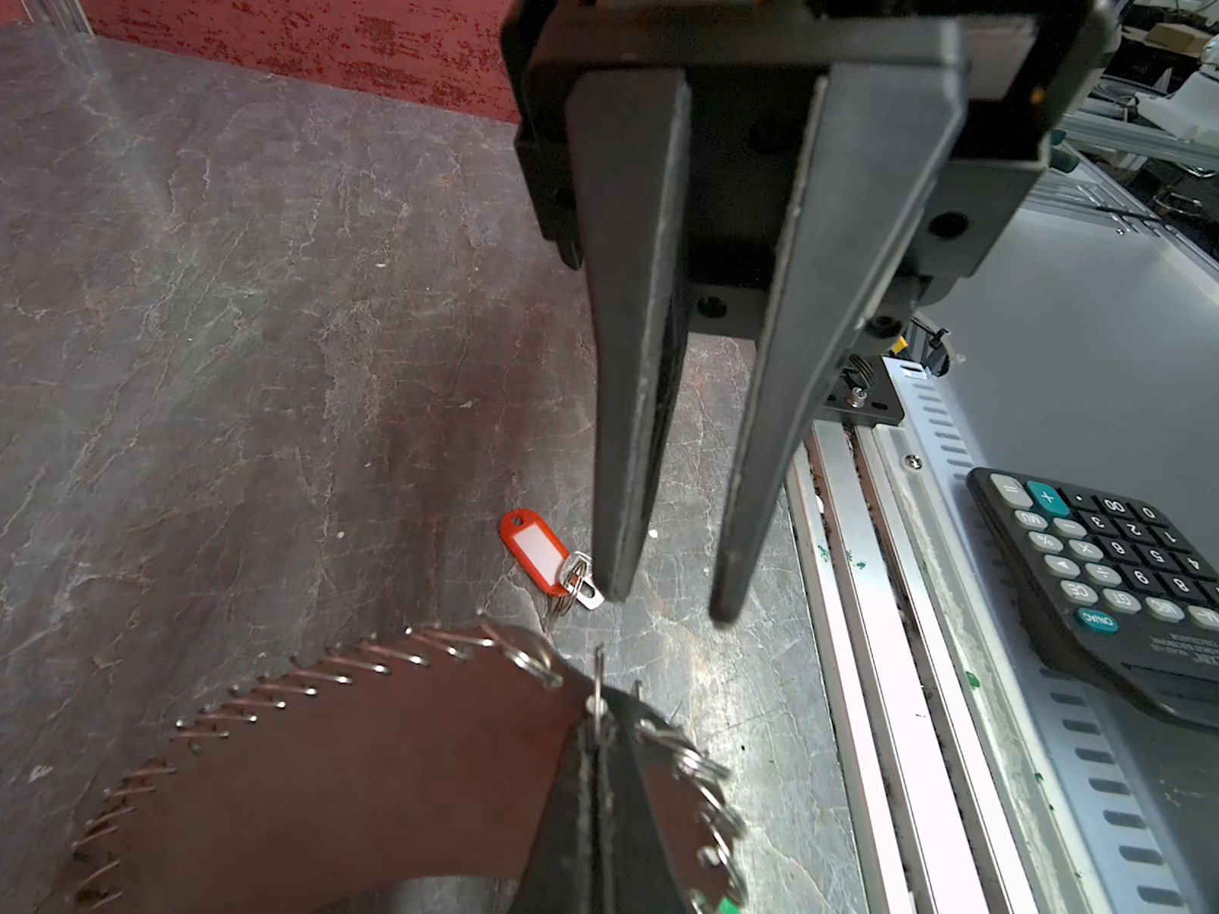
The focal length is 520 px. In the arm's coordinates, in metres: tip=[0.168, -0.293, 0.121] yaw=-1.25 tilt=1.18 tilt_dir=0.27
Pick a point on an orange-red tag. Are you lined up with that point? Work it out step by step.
Orange-red tag: at (533, 544)
Spot straight below the gripper: (550, 837)
Offset right in the picture ≈ -0.014 m
Offset up in the picture ≈ 0.107 m
Picture right, in the arm's axes = (cos(yaw), sin(yaw)) = (cos(-1.25), sin(-1.25)) = (0.315, -0.949)
Picture up, in the arm's axes = (-sin(yaw), cos(yaw)) = (0.949, 0.315)
Move = offset right * picture right + offset up * picture up = -0.014 * (0.315, -0.949) + 0.107 * (0.949, 0.315) = (0.097, 0.047) m
Goal = tip + move = (0.168, -0.293) + (0.097, 0.047) = (0.265, -0.246) m
Length of the move = sqrt(0.097^2 + 0.047^2) = 0.108 m
Lined up (within 0.02 m)? 0.108 >= 0.02, so no
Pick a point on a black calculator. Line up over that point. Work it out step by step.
Black calculator: at (1137, 620)
Spot straight below the gripper: (550, 837)
Offset right in the picture ≈ 0.264 m
Offset up in the picture ≈ 0.077 m
Picture right, in the arm's axes = (cos(yaw), sin(yaw)) = (cos(-1.25), sin(-1.25)) = (0.315, -0.949)
Picture up, in the arm's axes = (-sin(yaw), cos(yaw)) = (0.949, 0.315)
Move = offset right * picture right + offset up * picture up = 0.264 * (0.315, -0.949) + 0.077 * (0.949, 0.315) = (0.156, -0.226) m
Goal = tip + move = (0.168, -0.293) + (0.156, -0.226) = (0.324, -0.519) m
Length of the move = sqrt(0.156^2 + (-0.226)^2) = 0.275 m
Lined up already (within 0.02 m)? 0.275 >= 0.02, so no
